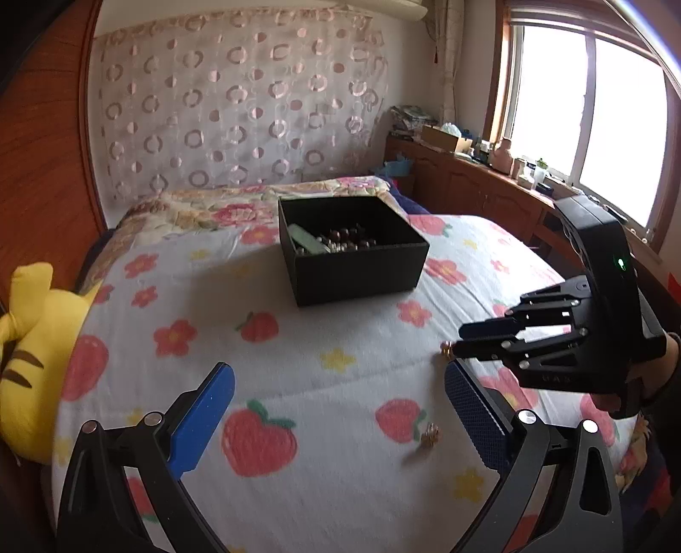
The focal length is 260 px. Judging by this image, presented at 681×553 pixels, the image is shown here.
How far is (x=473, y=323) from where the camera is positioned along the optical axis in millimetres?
209

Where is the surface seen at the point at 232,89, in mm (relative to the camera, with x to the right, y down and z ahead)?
(-763, -1413, 1334)

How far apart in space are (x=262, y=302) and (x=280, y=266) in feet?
0.197

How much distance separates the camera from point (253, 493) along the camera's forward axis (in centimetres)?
11.3

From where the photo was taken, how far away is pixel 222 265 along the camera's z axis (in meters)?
0.279

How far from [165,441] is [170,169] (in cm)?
211.0

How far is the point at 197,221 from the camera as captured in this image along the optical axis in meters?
0.908

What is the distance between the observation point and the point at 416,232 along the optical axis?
0.830ft

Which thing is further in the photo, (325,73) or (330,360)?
(325,73)

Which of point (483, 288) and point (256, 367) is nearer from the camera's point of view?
point (256, 367)

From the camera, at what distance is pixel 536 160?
1171mm

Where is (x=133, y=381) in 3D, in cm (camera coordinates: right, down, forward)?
(-16.6, 7.4, 15.2)

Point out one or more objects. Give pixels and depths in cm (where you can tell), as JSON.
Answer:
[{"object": "yellow striped plush toy", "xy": [30, 340]}, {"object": "black open box", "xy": [362, 277], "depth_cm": 23.6}, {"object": "pearl bead", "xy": [446, 348], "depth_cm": 20.8}, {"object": "patterned curtain", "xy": [238, 106], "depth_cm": 144.0}, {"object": "small gold earring", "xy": [430, 438], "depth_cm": 14.8}]

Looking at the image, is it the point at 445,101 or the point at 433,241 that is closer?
the point at 433,241

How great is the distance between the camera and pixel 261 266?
0.928ft

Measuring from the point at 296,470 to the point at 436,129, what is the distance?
2029 millimetres

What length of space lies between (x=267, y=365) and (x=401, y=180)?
1.907 metres

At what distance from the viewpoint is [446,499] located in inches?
4.49
